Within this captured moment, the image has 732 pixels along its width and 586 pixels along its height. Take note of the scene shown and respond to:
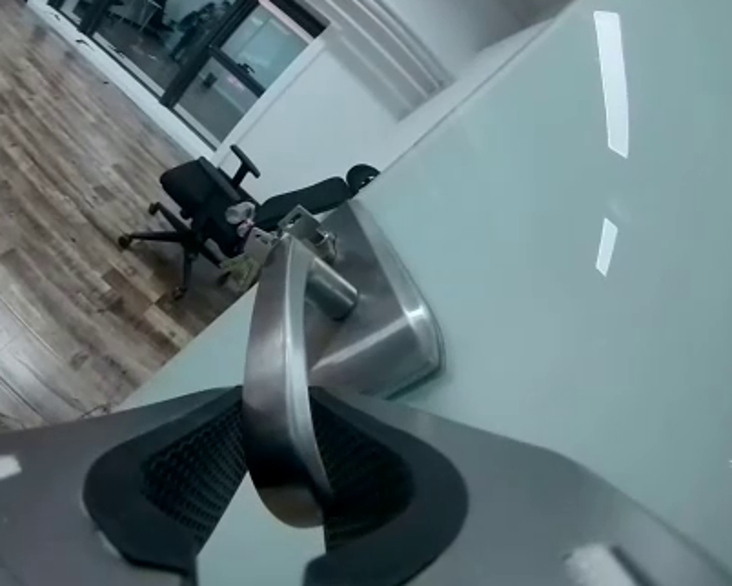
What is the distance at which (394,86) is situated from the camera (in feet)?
6.809

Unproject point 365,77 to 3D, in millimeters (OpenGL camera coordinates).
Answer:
(93, 1859, -2012)

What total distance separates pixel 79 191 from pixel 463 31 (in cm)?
306.8

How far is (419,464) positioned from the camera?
0.214 feet

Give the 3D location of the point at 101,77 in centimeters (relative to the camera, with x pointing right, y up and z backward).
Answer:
(-231.6, 200.6, -127.8)

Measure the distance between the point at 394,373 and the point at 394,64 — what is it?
8.834 ft

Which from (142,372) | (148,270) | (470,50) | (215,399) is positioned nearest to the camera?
(215,399)

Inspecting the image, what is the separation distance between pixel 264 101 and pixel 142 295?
2026mm

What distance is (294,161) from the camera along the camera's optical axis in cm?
229.5

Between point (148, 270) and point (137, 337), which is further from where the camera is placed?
point (148, 270)

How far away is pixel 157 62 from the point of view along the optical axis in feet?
5.413

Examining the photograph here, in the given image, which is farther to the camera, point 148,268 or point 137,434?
point 148,268

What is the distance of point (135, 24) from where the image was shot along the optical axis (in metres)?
1.344

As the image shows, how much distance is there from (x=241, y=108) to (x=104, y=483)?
301.1 centimetres

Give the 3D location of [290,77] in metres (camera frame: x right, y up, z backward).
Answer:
(-0.564, 1.898, -1.919)

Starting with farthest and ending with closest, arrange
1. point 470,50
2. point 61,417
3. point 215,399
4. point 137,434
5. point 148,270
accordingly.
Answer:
point 470,50
point 148,270
point 61,417
point 215,399
point 137,434

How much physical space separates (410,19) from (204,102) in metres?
2.090

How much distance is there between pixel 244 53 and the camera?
1861 millimetres

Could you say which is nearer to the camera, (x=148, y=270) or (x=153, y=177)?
(x=148, y=270)

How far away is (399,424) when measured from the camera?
82 millimetres

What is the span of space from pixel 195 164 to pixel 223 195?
0.216m

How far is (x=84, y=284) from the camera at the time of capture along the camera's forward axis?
0.761m

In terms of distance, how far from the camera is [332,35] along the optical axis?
5.831 feet
